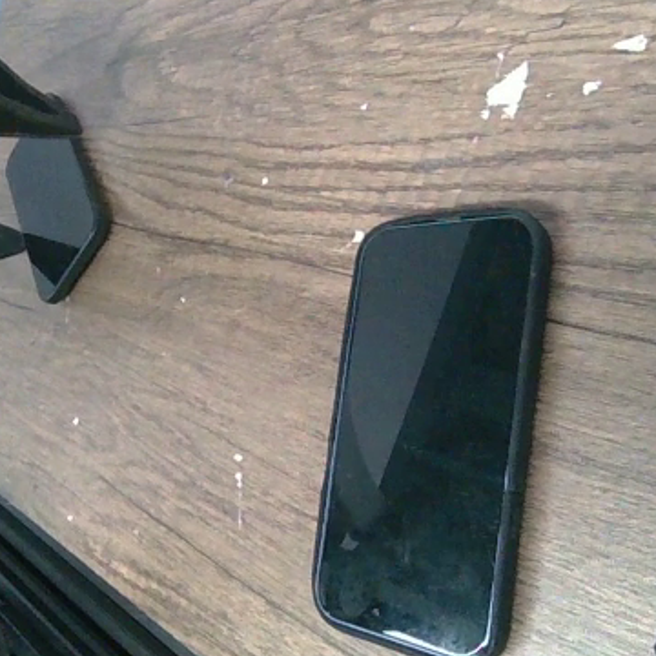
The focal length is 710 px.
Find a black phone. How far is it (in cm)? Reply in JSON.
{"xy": [451, 290], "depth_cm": 24.5}
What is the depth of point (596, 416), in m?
0.219
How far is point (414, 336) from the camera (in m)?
0.252
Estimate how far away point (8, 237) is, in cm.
45.2
